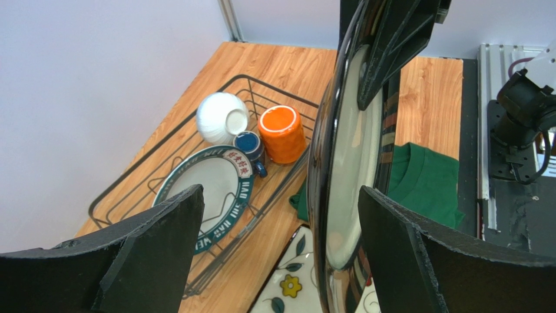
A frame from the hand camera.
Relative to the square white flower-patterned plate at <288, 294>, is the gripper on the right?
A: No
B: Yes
A
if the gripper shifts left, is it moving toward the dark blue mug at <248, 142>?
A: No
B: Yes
B
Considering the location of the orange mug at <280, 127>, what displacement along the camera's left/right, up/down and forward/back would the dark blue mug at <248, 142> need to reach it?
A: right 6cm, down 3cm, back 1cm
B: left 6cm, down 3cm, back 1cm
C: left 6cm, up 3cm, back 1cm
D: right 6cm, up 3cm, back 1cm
D
